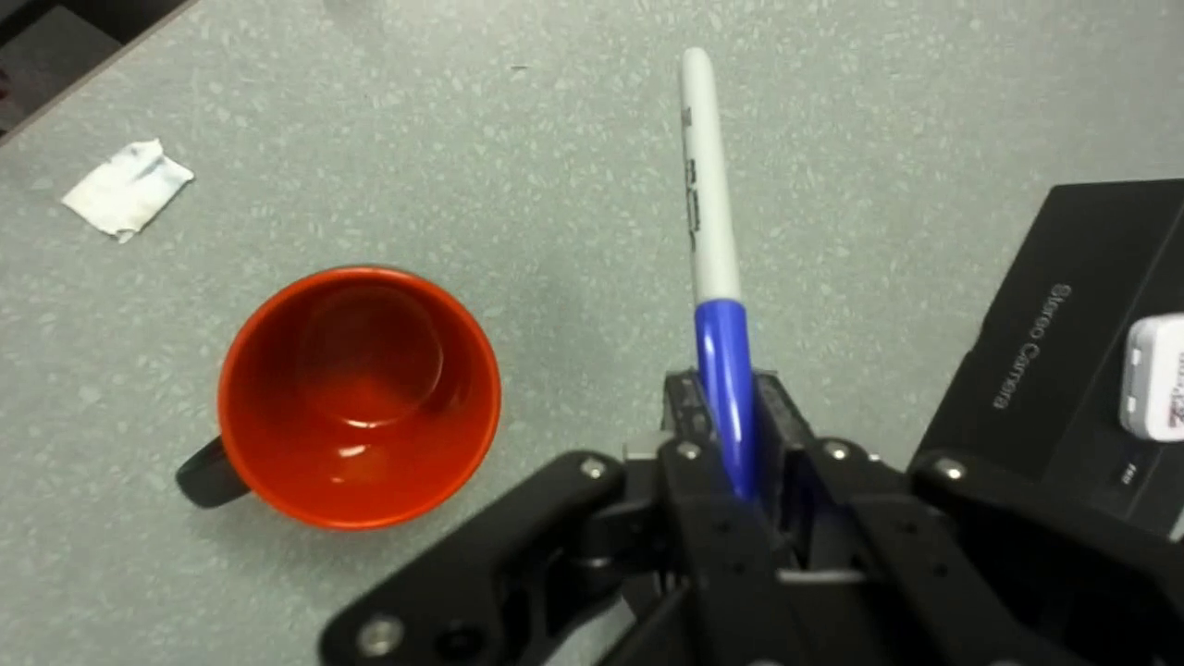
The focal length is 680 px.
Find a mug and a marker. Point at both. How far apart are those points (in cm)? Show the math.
Mug: at (359, 385), depth ≈ 29.0 cm
Marker: at (721, 320), depth ≈ 16.8 cm
Gap in the image plane ≈ 13.4 cm
Depth gap = 29.0 - 16.8 = 12.2 cm
Distance = sqrt(gap in the image plane^2 + depth gap^2) = sqrt(13.4^2 + 12.2^2) = 18.1 cm
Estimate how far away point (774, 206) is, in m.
0.347
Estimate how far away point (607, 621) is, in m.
0.121
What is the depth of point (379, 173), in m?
0.293
